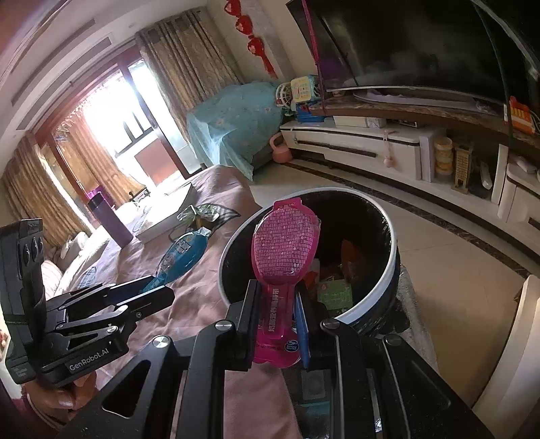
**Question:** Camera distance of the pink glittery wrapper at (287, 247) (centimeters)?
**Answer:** 11.9

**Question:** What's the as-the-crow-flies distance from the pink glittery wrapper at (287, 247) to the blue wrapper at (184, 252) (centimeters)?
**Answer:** 9.0

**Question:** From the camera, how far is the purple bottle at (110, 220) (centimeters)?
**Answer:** 49.6

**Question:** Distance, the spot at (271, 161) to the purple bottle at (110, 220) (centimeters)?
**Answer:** 149.4

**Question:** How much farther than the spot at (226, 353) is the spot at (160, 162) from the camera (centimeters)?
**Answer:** 312.0

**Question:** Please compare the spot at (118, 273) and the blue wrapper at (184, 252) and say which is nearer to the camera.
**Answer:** blue wrapper at (184, 252)

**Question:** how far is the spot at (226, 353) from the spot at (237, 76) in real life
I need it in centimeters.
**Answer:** 278.8

